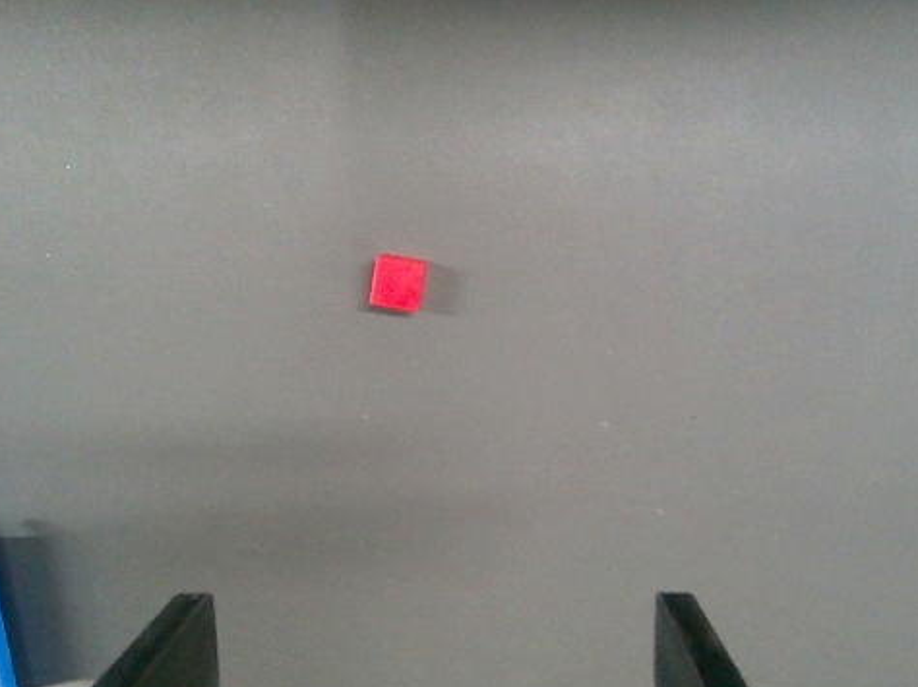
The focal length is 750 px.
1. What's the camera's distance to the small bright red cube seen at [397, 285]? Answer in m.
about 0.566 m
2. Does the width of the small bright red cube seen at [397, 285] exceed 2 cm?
yes
